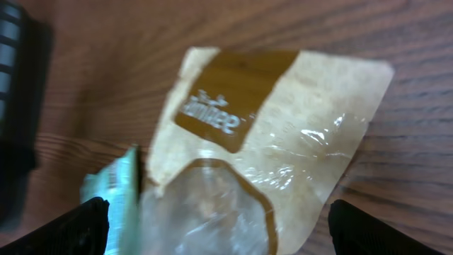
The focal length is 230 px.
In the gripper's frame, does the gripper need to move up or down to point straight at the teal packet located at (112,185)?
down
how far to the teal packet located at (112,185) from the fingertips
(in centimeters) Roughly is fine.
15 centimeters
